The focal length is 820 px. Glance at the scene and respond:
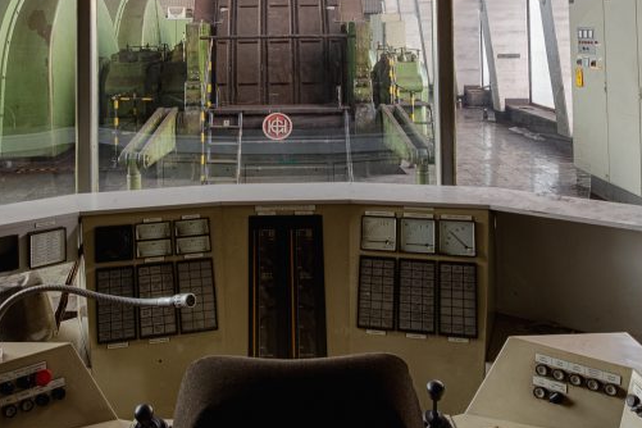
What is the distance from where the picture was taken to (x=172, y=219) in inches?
125

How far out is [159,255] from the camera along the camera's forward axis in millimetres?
3165

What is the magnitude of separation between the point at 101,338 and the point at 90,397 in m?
0.88

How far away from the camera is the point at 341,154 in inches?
213

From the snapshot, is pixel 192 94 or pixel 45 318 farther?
pixel 192 94

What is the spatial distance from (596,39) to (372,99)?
56.9 inches

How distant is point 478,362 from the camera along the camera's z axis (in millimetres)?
3160

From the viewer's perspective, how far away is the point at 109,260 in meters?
3.10

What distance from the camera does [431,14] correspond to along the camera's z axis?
15.5 ft

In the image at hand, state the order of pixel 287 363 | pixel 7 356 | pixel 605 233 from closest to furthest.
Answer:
pixel 287 363
pixel 7 356
pixel 605 233

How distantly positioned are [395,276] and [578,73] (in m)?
2.67

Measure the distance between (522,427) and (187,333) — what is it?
1480mm

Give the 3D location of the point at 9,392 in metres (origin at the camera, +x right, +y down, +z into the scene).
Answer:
(-0.85, 0.49, 2.16)

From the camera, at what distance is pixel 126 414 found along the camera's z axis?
10.5 ft

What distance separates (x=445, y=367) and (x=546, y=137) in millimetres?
2794

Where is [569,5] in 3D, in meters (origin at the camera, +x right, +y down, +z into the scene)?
(1.52, -1.27, 5.16)

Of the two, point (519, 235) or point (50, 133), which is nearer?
point (519, 235)

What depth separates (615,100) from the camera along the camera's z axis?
4925 mm

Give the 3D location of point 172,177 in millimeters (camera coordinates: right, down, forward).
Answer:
(-976, -236, 5314)

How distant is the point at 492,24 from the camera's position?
17.2 feet

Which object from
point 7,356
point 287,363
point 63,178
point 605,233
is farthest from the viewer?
point 63,178

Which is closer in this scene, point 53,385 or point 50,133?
point 53,385

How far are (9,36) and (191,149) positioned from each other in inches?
54.4
